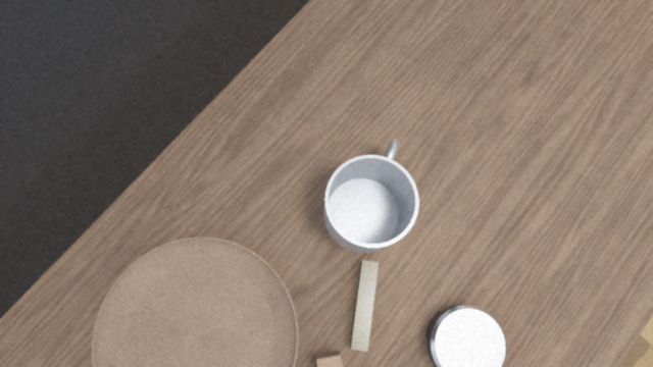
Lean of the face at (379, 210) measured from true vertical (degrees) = 90
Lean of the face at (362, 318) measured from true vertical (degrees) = 90
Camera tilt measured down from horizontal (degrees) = 77
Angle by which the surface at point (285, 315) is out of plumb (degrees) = 55
